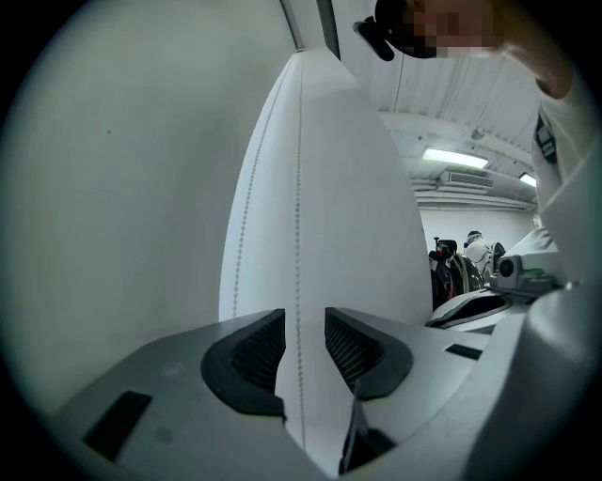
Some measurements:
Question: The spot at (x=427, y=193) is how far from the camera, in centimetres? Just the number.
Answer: 207.5

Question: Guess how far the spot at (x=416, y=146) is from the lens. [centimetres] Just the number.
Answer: 149.8

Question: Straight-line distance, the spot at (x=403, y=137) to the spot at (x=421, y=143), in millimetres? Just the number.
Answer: 317

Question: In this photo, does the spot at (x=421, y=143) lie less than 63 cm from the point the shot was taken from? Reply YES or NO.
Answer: NO

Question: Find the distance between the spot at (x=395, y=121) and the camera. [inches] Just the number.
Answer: 45.9

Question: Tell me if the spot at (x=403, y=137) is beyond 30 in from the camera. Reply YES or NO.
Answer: YES

